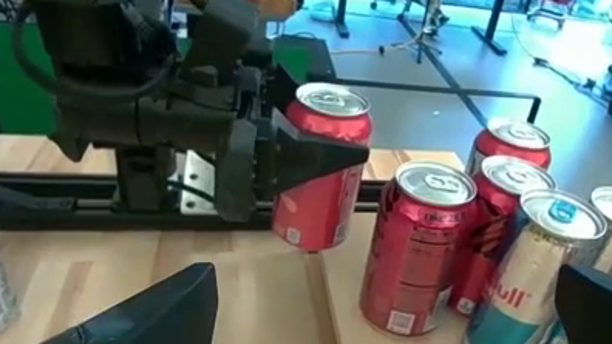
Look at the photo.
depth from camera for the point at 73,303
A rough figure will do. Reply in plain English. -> The distance from the camera to the point at 73,303 is 43 cm.
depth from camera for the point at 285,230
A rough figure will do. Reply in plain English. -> The distance from the camera to the point at 285,230 is 39 cm.
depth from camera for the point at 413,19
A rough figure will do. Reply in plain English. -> The distance from the camera to the point at 413,19 is 470 cm.
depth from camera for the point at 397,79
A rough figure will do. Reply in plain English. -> The distance from the camera to the point at 397,79 is 345 cm.
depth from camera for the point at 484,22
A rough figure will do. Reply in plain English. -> The distance from the camera to the point at 484,22 is 480 cm.
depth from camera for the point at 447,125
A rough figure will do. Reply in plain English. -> The distance from the camera to the point at 447,125 is 287 cm.
